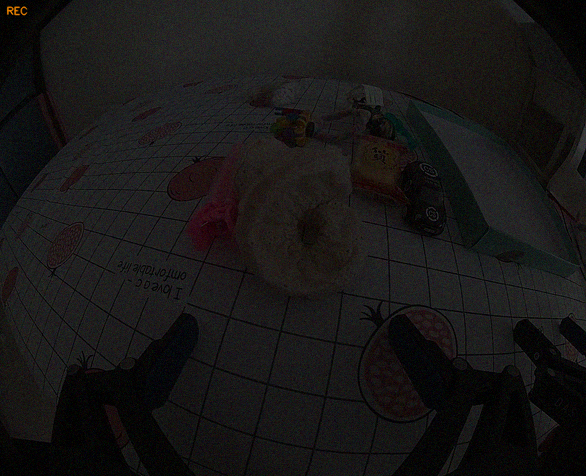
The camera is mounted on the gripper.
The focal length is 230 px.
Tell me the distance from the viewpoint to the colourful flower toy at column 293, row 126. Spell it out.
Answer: One hundred ninety-five millimetres.
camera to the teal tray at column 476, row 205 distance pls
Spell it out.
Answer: One hundred twenty-six millimetres.
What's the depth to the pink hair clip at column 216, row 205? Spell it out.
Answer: One hundred thirty-seven millimetres.
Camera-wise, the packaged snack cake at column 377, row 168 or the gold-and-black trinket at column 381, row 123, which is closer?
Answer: The packaged snack cake.
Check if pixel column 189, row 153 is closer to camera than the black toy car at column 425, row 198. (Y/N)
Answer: N.
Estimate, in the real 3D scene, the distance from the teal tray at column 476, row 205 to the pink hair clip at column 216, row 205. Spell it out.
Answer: One hundred ninety millimetres.
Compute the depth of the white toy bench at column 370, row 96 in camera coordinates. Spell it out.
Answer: Two hundred thirty-seven millimetres.
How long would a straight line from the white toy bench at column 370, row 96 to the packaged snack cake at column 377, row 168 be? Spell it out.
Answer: One hundred seventy millimetres.
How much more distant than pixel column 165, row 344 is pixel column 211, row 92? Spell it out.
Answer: Three hundred twelve millimetres.
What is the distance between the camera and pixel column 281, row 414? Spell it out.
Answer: Ninety-one millimetres.
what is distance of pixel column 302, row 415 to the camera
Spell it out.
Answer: Ninety-one millimetres.
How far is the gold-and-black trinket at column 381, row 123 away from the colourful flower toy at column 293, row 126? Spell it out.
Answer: Ninety-eight millimetres.
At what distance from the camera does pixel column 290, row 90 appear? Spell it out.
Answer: Two hundred seventy-six millimetres.
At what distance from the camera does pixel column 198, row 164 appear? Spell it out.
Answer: Two hundred ten millimetres.
